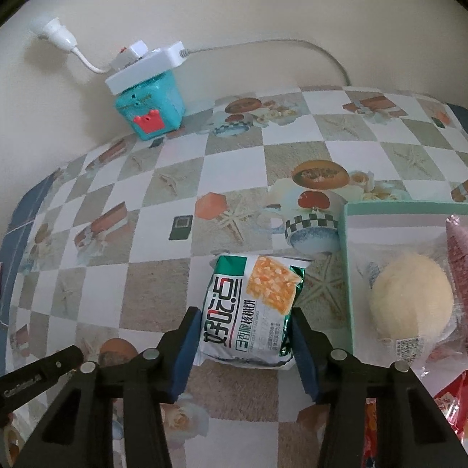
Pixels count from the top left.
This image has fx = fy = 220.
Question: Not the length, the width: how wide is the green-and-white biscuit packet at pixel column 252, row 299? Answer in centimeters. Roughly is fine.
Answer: 5 centimetres.

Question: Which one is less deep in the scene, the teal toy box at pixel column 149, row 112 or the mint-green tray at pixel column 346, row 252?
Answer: The mint-green tray.

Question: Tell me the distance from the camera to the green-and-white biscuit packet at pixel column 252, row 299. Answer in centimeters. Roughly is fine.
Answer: 12 centimetres.

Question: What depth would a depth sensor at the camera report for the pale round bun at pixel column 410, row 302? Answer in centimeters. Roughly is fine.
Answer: 9 centimetres.

